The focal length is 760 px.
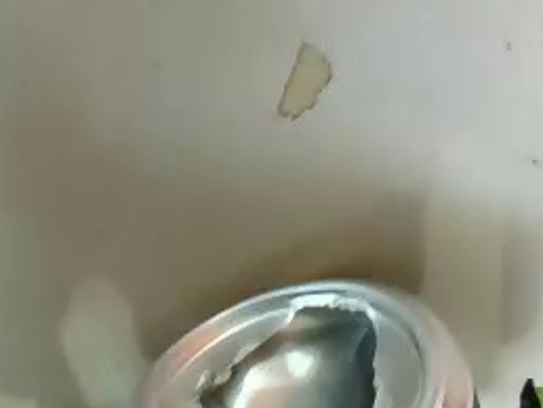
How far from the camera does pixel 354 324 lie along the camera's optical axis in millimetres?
123

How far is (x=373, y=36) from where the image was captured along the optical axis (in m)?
0.121

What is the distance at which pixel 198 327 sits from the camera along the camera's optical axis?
132 millimetres

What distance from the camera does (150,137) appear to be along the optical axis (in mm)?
122

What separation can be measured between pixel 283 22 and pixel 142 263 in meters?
0.048

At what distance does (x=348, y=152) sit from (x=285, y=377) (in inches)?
1.53

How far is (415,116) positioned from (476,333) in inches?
1.96

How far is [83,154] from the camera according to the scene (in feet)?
0.398

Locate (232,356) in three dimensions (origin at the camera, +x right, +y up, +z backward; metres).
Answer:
(-0.006, -0.025, -0.123)

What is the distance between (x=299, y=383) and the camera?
0.402ft

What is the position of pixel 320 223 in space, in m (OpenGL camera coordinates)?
(0.009, -0.003, -0.134)

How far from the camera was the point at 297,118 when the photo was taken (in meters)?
0.125

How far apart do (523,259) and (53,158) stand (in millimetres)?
90

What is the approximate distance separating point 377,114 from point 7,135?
6.1 cm

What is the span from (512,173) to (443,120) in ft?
0.061

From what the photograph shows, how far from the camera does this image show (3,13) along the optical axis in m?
0.109

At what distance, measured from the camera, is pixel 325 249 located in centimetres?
13.6

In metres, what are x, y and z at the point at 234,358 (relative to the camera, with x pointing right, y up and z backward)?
(-0.006, -0.025, -0.123)
